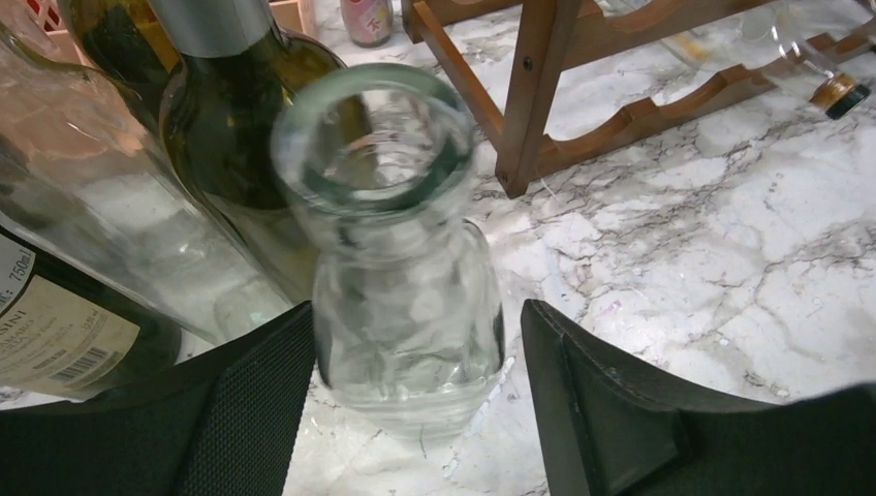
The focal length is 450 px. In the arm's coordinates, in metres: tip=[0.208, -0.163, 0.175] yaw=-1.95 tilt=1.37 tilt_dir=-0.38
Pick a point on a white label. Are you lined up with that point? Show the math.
White label: pixel (68, 340)
Spot straight below the gripper: (427, 401)
Gap right in the image ~ -0.176 m
Gap up in the image ~ 0.014 m
Image right, in the arm's axes = (cos(yaw), sin(yaw)) = (cos(-1.95), sin(-1.95)) = (-0.370, -0.929)
Image up, in the arm's axes = (-sin(yaw), cos(yaw)) = (0.929, -0.370)
Move = gap right * image right + gap up * image up = -0.176 * (-0.370, -0.929) + 0.014 * (0.929, -0.370) = (0.078, 0.158) m
New position = tip + move = (0.208, -0.163) + (0.078, 0.158) = (0.286, -0.005) m
Distance to move = sqrt(0.078**2 + 0.158**2) = 0.176 m
Lined up (within 0.02 m)? 0.176 >= 0.02, so no
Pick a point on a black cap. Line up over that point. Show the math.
Black cap: pixel (841, 105)
Spot straight below the gripper: (427, 401)
Gap right in the image ~ 0.319 m
Gap up in the image ~ 0.206 m
Image right, in the arm's axes = (cos(yaw), sin(yaw)) = (cos(-1.95), sin(-1.95)) = (-0.370, -0.929)
Image up, in the arm's axes = (-sin(yaw), cos(yaw)) = (0.929, -0.370)
Move = gap right * image right + gap up * image up = 0.319 * (-0.370, -0.929) + 0.206 * (0.929, -0.370) = (0.073, -0.373) m
New position = tip + move = (0.208, -0.163) + (0.073, -0.373) = (0.281, -0.536) m
Distance to move = sqrt(0.073**2 + (-0.373)**2) = 0.380 m
Already lined up (within 0.02 m)? 0.380 >= 0.02, so no
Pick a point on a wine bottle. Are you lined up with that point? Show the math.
Wine bottle: pixel (250, 62)
Spot straight below the gripper: (427, 401)
Gap right in the image ~ -0.047 m
Gap up in the image ~ 0.054 m
Image right, in the arm's axes = (cos(yaw), sin(yaw)) = (cos(-1.95), sin(-1.95)) = (-0.370, -0.929)
Image up, in the arm's axes = (-sin(yaw), cos(yaw)) = (0.929, -0.370)
Move = gap right * image right + gap up * image up = -0.047 * (-0.370, -0.929) + 0.054 * (0.929, -0.370) = (0.068, 0.024) m
New position = tip + move = (0.208, -0.163) + (0.068, 0.024) = (0.276, -0.139) m
Distance to move = sqrt(0.068**2 + 0.024**2) = 0.072 m
Lined up (within 0.02 m)? 0.072 >= 0.02, so no
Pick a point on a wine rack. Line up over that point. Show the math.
Wine rack: pixel (570, 36)
Spot straight below the gripper: (427, 401)
Gap right in the image ~ 0.078 m
Gap up in the image ~ 0.159 m
Image right, in the arm's axes = (cos(yaw), sin(yaw)) = (cos(-1.95), sin(-1.95)) = (-0.370, -0.929)
Image up, in the arm's axes = (-sin(yaw), cos(yaw)) = (0.929, -0.370)
Move = gap right * image right + gap up * image up = 0.078 * (-0.370, -0.929) + 0.159 * (0.929, -0.370) = (0.119, -0.131) m
New position = tip + move = (0.208, -0.163) + (0.119, -0.131) = (0.327, -0.294) m
Distance to move = sqrt(0.119**2 + (-0.131)**2) = 0.177 m
Already lined up (within 0.02 m)? 0.177 >= 0.02, so no
